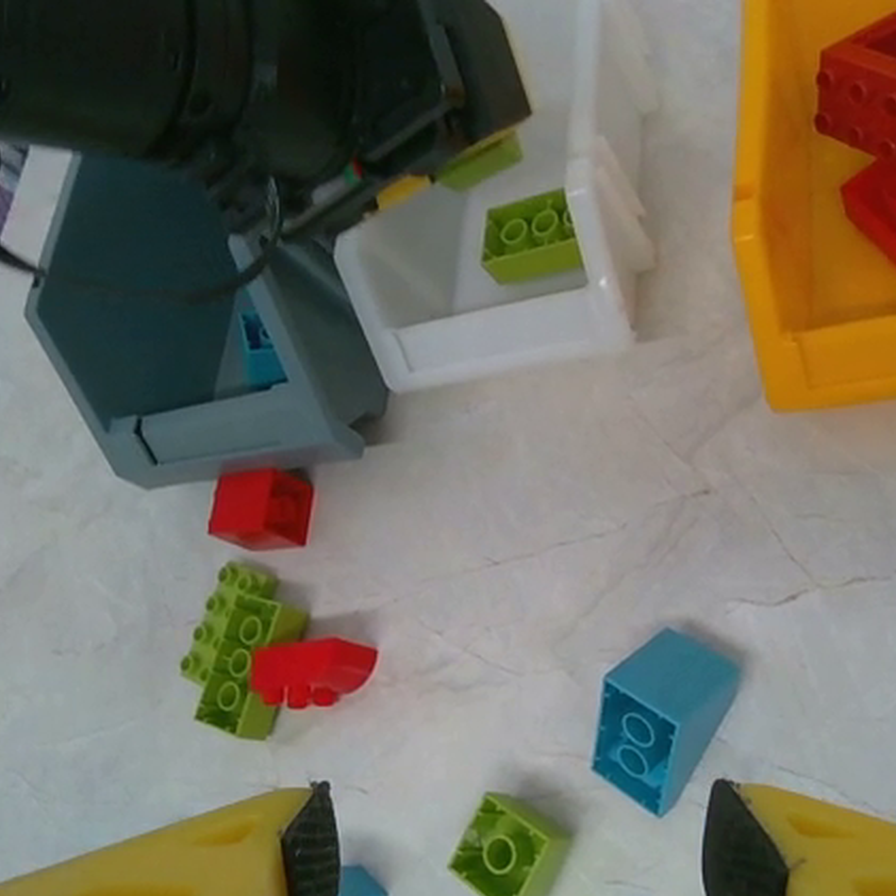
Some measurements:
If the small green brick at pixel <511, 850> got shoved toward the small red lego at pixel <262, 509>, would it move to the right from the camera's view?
no

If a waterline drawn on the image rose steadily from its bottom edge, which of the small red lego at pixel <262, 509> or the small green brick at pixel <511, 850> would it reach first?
the small green brick

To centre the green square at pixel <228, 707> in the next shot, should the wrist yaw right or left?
left

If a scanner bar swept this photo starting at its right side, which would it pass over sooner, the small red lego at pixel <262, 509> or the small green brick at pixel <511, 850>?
the small green brick

